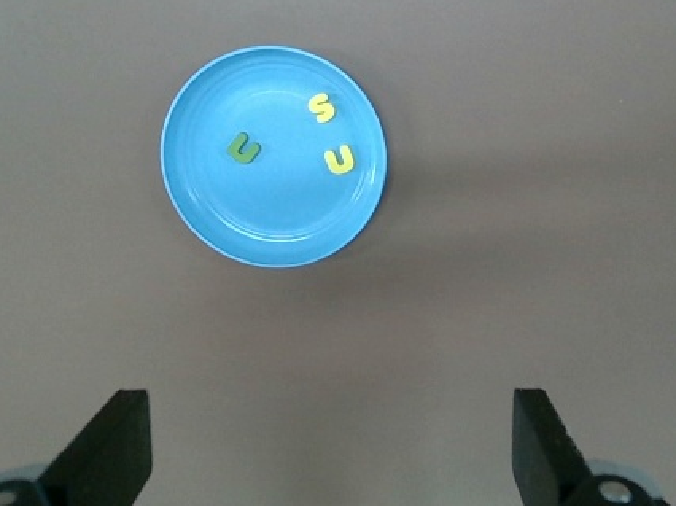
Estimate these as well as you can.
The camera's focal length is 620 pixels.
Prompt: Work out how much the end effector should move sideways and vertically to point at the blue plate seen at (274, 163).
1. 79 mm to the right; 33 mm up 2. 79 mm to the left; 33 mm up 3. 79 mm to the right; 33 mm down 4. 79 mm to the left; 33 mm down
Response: 2

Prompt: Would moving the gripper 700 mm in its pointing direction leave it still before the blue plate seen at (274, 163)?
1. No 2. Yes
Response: 1

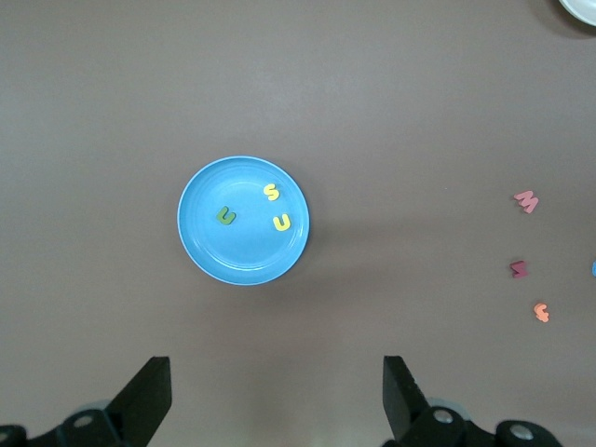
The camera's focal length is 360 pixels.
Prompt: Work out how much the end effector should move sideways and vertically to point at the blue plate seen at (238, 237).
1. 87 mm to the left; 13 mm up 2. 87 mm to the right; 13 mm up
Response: 1

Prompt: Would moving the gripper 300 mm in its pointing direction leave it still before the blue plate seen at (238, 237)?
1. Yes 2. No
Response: 1

